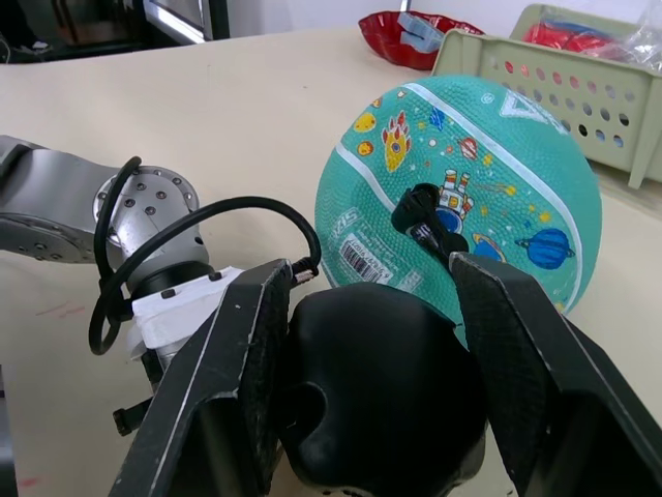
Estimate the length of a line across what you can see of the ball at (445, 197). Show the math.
Real size ≈ 16.3 cm
Edge pixels: (333, 150), (595, 260)
Apparent size = √((595 - 333)² + (260 - 150)²) = 284 px
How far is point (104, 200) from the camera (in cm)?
22.1
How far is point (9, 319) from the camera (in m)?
0.283
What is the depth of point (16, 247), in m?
0.234
